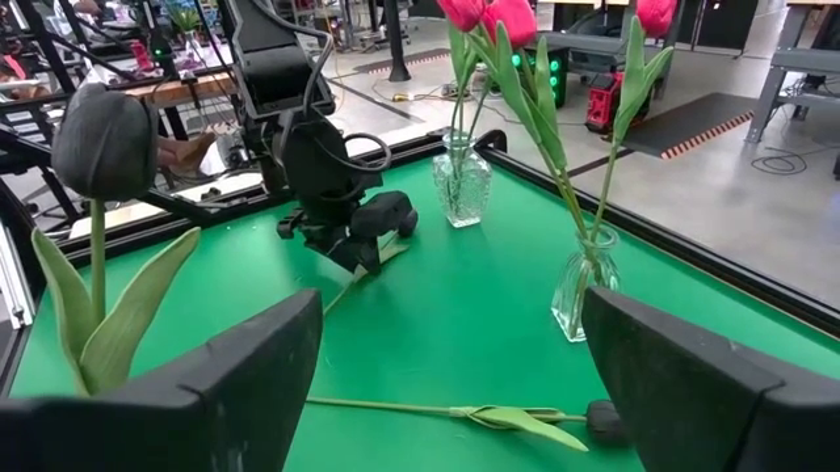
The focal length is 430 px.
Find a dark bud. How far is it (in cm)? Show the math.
Pixel: (106, 139)
Edge pixels: (90, 196), (128, 96)
Apparent size = sqrt((128 - 90)^2 + (196 - 96)^2) = 107 px
Physical size: about 4.2 cm
Distance = focal length * physical size / apparent size = 430 * 4.2 / 107 = 16.9 cm
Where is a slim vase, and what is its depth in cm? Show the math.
Pixel: (591, 270)
Edge pixels: (567, 338), (610, 229)
Apparent size = sqrt((610 - 567)^2 + (338 - 229)^2) = 117 px
Physical size: about 12.2 cm
Distance = focal length * physical size / apparent size = 430 * 12.2 / 117 = 44.8 cm
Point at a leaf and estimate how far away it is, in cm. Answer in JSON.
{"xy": [71, 296], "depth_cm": 18.1}
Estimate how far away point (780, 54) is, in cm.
253.1
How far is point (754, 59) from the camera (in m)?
4.264
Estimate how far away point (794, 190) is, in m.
2.236
